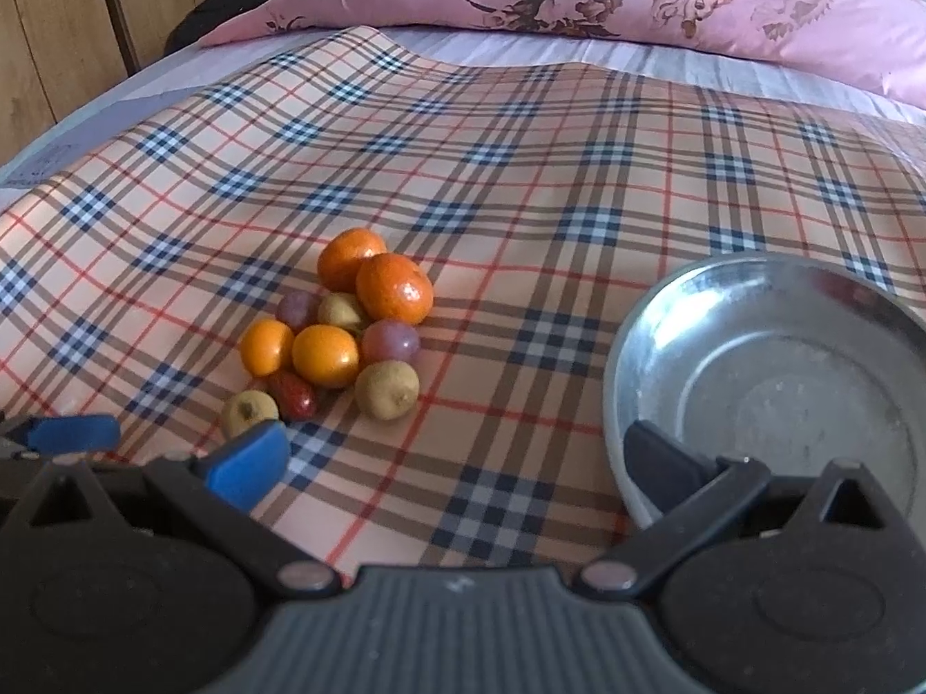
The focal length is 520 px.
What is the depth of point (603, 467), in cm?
20.5
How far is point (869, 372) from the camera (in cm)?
21.4
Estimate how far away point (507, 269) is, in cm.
30.9
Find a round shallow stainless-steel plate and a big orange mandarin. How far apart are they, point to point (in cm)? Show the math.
Round shallow stainless-steel plate: at (790, 363), depth ≈ 22.9 cm
Big orange mandarin: at (391, 285), depth ≈ 26.5 cm
Offset in the image plane ≈ 21.2 cm
Depth offset = 26.5 − 22.9 = 3.6 cm
Distance = √(offset in the image plane² + depth offset²) = √(21.2² + 3.6²) = 21.5 cm
